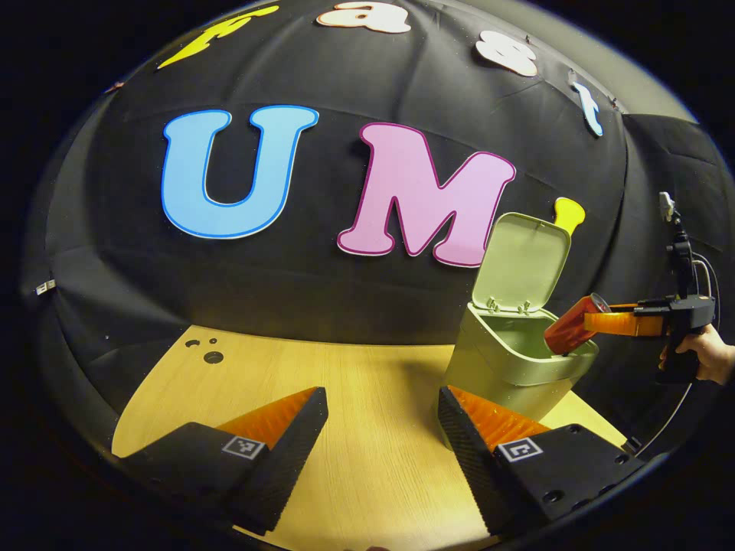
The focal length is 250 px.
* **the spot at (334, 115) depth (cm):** 34.6
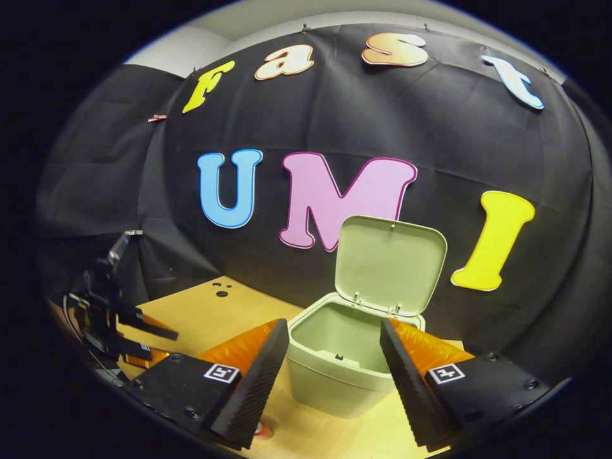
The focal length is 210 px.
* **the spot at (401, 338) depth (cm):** 10.0
